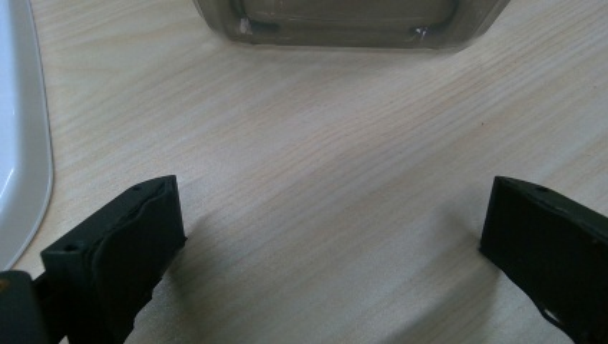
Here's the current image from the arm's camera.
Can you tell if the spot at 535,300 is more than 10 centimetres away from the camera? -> no
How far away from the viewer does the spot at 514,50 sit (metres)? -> That's 0.134 metres.
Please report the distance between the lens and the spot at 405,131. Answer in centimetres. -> About 11.7 centimetres from the camera.
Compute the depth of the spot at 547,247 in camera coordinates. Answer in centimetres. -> The camera is 6.6 centimetres from the spot at 547,247.
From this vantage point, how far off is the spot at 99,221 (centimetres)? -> It's about 6.6 centimetres away.
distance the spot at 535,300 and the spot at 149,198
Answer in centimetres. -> Best guess: 9.3 centimetres.
